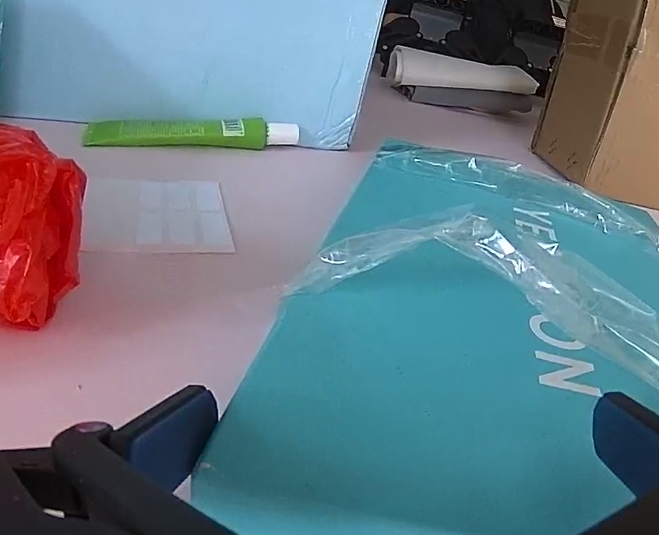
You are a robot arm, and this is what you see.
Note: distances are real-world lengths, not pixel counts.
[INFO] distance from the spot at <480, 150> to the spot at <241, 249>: 325 mm
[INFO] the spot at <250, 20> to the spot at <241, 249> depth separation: 93 mm
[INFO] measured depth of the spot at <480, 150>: 524 mm
